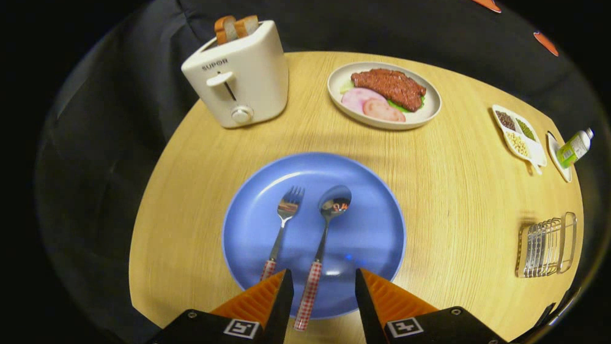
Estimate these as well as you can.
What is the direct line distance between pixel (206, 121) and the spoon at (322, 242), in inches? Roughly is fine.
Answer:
Looks like 14 in.
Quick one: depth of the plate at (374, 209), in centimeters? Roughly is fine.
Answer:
The camera is 22 cm from the plate at (374, 209).
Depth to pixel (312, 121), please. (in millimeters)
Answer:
The depth is 320 mm.
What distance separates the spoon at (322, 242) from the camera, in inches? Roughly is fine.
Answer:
Roughly 8 in from the viewpoint.
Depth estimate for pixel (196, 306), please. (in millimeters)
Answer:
Around 193 mm.
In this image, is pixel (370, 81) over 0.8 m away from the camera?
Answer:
No.
